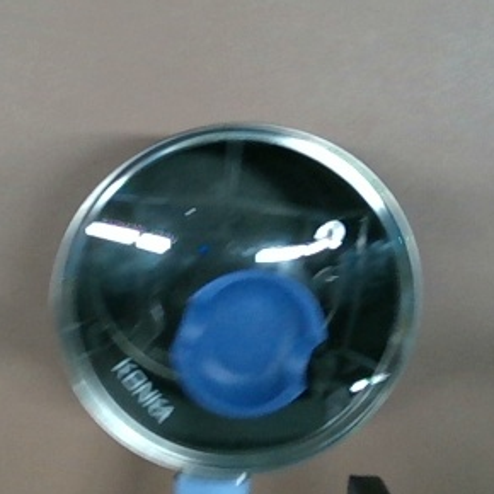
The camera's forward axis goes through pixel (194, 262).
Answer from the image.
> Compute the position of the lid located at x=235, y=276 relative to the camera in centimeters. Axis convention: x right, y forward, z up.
(1.6, 25.9, -0.5)
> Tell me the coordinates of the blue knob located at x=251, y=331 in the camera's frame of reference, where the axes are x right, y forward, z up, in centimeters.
(2.3, 26.3, -2.7)
